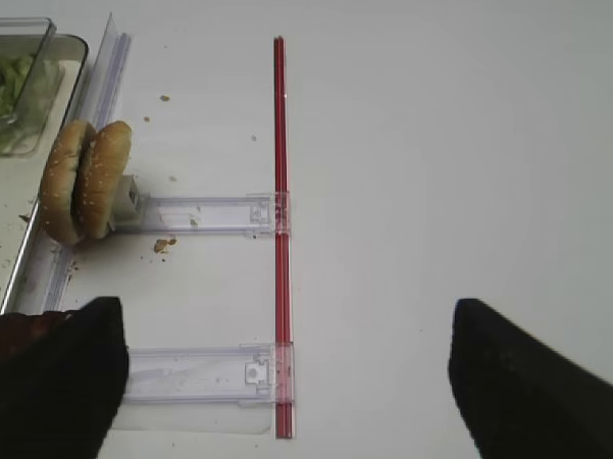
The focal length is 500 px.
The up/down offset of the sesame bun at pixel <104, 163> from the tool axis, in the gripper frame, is 2.6 cm down.
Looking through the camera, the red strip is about 35.8 cm away.
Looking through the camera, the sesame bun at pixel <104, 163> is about 33.1 cm away.
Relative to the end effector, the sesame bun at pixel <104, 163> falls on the left.
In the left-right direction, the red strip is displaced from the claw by 0.3 cm left.
